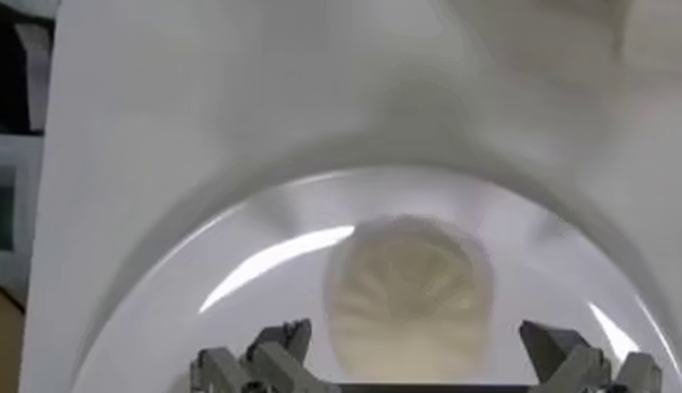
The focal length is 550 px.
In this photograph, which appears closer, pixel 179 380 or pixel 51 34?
pixel 179 380

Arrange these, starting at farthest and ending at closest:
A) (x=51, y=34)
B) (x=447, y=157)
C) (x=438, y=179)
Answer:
(x=51, y=34) → (x=447, y=157) → (x=438, y=179)

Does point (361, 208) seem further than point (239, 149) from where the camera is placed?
No

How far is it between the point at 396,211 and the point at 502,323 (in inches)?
3.25

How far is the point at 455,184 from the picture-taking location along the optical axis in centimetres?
27.5

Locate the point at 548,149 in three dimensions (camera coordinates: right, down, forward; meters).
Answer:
(0.117, -0.027, 0.302)

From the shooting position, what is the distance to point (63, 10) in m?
0.321

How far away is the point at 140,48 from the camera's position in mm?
317

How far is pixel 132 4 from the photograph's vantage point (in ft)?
1.049

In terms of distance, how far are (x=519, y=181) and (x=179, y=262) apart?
185 mm

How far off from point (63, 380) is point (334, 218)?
0.166m

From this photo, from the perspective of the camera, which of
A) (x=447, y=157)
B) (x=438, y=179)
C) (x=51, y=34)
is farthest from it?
(x=51, y=34)

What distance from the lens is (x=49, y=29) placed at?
0.847m

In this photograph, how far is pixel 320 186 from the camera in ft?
0.911

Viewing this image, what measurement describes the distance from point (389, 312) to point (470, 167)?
98 millimetres

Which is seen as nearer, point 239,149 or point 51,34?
point 239,149

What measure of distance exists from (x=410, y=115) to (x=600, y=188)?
0.378 ft

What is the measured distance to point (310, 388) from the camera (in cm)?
15.7

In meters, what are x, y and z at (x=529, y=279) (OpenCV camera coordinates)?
(0.100, 0.043, 0.282)

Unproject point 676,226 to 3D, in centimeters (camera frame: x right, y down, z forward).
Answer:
(19.0, 1.7, 29.5)

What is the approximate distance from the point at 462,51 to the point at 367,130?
0.071 m

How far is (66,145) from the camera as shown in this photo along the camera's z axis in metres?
0.313

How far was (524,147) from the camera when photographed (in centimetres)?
30.3
